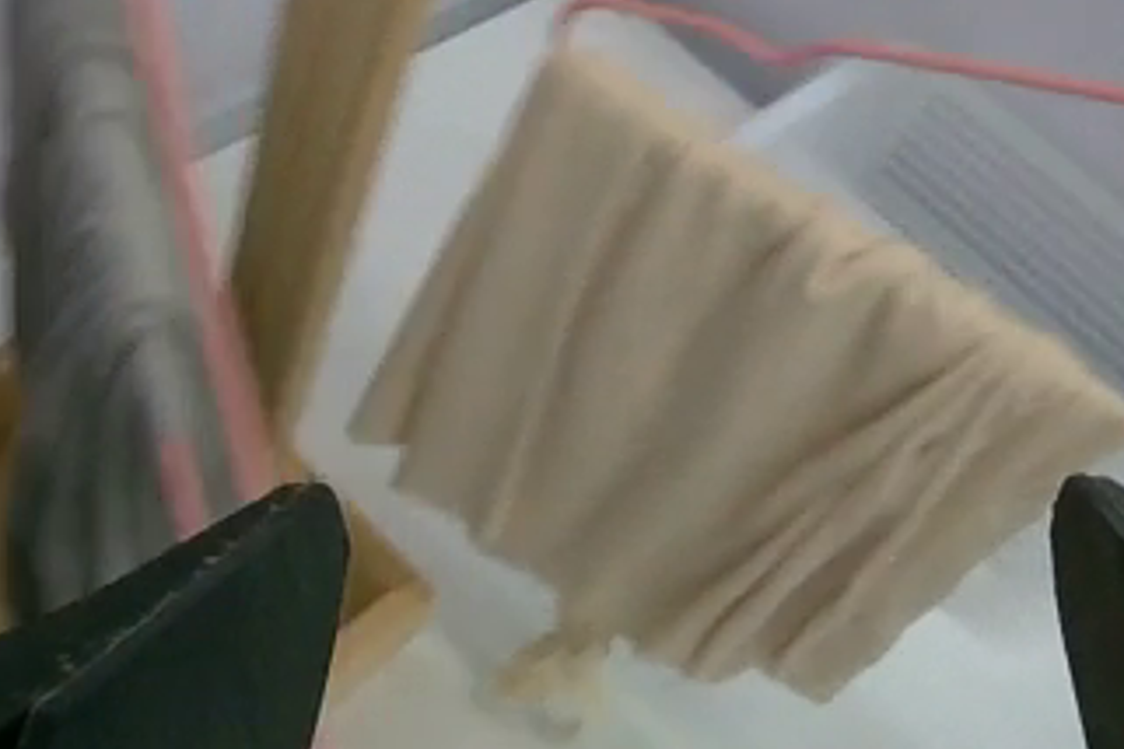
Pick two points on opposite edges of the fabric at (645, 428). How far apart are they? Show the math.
True span ~ 23.5 cm
Endpoints: (422, 292), (933, 604)
Span in pixels = sqrt((933 - 422)**2 + (604 - 292)**2) = 599 px
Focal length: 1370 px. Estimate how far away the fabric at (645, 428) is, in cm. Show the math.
Depth = focal length * true span / span in pixels = 1370 * 23.5 / 599 = 53.7 cm
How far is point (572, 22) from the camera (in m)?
1.000
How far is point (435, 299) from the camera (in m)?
0.551
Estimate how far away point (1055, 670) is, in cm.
82.6
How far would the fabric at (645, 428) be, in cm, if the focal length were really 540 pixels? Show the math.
Depth = focal length * true span / span in pixels = 540 * 23.5 / 599 = 21.2 cm
